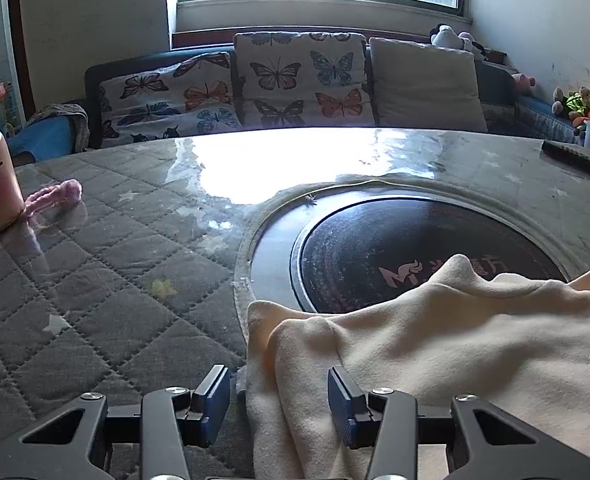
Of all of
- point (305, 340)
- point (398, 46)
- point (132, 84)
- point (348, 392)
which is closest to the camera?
point (348, 392)

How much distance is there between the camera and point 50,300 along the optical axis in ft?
0.754

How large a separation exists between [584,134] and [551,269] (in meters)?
1.676

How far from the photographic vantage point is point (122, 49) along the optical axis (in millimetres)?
1600

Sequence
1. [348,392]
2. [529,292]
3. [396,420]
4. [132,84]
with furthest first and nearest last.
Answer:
[132,84] > [529,292] > [348,392] > [396,420]

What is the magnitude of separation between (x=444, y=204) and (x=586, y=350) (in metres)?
0.214

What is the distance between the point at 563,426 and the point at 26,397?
11.23 inches

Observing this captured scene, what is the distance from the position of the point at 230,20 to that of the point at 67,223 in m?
2.310

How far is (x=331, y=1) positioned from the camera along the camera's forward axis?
7.257ft

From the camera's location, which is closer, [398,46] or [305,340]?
[305,340]

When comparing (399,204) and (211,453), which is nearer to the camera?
(211,453)

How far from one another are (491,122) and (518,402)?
2.099 meters

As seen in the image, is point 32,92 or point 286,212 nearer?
point 286,212

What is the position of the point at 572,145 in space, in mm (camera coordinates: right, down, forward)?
(583, -216, 636)

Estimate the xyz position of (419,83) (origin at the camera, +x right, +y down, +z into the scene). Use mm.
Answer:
(613, -778, 1714)

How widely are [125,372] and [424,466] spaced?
15.8cm

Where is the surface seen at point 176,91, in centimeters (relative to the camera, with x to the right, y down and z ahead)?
(-50.7, -66.0, 153.3)

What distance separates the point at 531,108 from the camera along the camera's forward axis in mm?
1741

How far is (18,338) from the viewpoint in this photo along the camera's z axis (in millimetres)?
198

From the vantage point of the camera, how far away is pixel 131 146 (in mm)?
499

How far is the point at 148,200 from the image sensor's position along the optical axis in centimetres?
35.4

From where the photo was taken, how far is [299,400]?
15.5 cm

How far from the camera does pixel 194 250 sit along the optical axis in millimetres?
283
